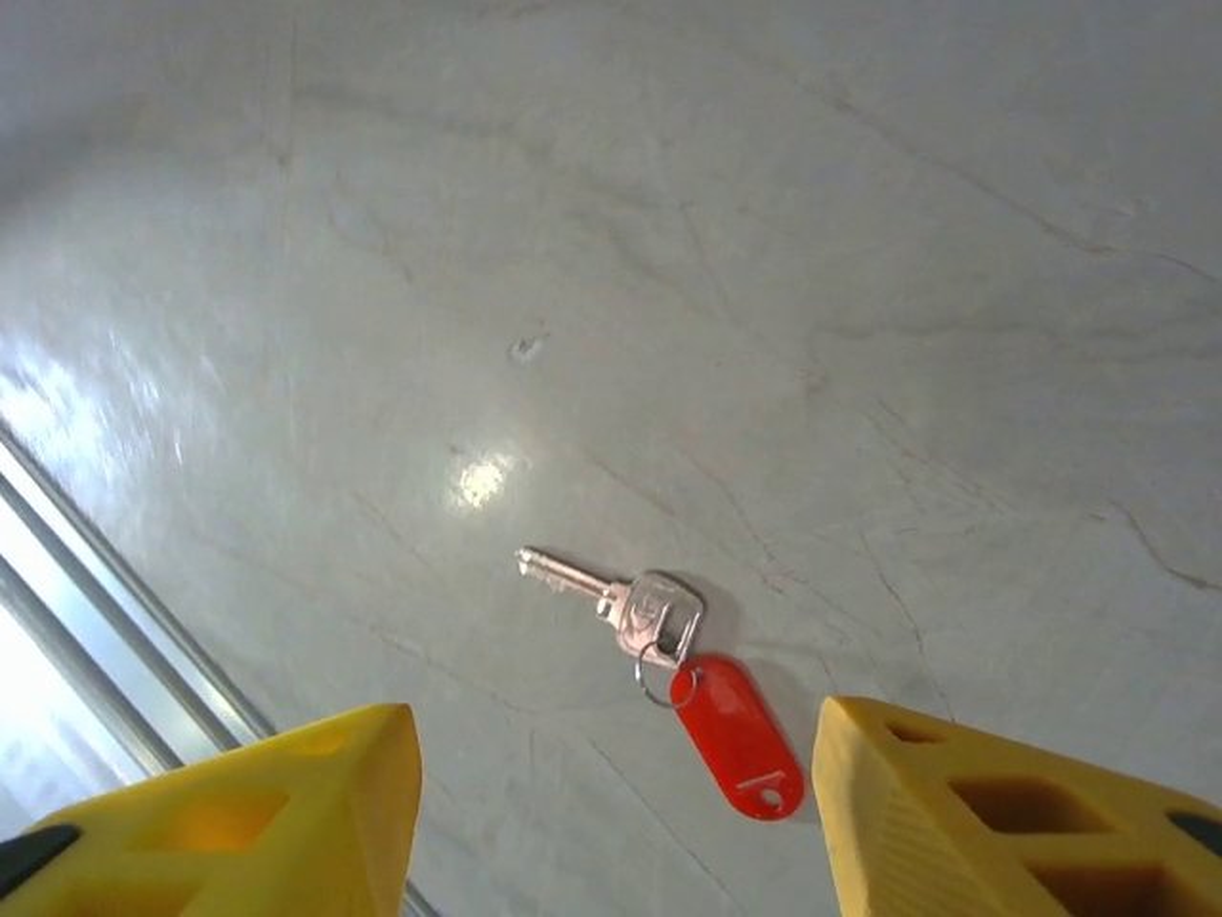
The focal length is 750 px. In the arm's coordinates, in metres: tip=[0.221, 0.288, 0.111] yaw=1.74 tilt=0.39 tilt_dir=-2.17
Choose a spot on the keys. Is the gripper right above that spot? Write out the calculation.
Keys: pixel (659, 652)
Where the gripper would land: (727, 527)
Offset right in the image ≈ -0.017 m
Offset up in the image ≈ -0.037 m
Image right, in the arm's axes = (cos(yaw), sin(yaw)) = (cos(1.74), sin(1.74)) = (-0.168, 0.986)
Image up, in the arm's axes = (-sin(yaw), cos(yaw)) = (-0.986, -0.168)
Move = offset right * image right + offset up * image up = -0.017 * (-0.168, 0.986) + (-0.037) * (-0.986, -0.168) = (0.039, -0.011) m
Target = tip + move = (0.221, 0.288) + (0.039, -0.011) = (0.260, 0.277) m
Length of the move = sqrt(0.039^2 + (-0.011)^2) = 0.041 m
Lined up (within 0.02 m)? 0.041 >= 0.02, so no
